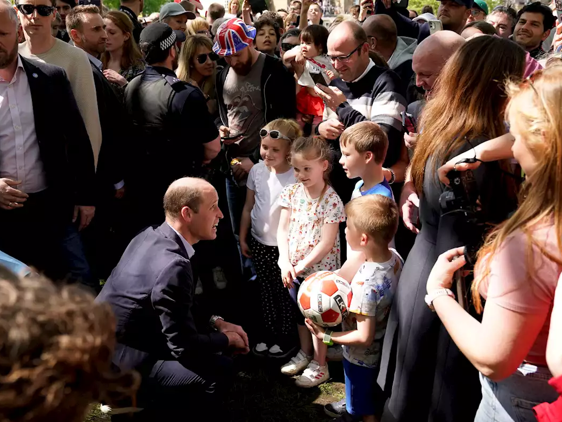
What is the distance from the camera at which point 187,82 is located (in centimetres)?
411

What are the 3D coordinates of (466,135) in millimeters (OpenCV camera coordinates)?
(722, -293, 2288)

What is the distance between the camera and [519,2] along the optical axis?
19.2 meters

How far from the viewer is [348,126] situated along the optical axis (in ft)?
12.7

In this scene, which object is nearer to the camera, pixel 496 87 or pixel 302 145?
pixel 496 87

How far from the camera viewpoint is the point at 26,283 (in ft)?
3.30

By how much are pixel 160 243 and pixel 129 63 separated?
2797mm

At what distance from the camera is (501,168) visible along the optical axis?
7.34 feet

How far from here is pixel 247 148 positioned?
4885 millimetres

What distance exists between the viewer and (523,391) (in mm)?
1785

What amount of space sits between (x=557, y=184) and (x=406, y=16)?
5.72 meters

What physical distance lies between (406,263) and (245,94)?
2.68m

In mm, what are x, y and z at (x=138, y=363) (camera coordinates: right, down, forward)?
(-697, 746, 2837)

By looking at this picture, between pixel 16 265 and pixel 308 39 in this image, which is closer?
pixel 16 265

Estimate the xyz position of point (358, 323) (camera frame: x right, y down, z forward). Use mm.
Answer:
(397, 571, 2986)

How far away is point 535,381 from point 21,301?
1.49 metres

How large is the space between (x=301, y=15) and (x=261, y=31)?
1577 millimetres

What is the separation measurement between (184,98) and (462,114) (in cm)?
219

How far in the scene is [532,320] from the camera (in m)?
1.58

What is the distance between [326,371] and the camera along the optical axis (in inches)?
152

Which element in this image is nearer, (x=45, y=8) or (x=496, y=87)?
(x=496, y=87)

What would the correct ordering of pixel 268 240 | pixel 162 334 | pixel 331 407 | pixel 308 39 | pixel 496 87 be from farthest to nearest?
pixel 308 39 > pixel 268 240 > pixel 331 407 > pixel 162 334 > pixel 496 87

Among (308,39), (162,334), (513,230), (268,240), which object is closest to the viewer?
(513,230)
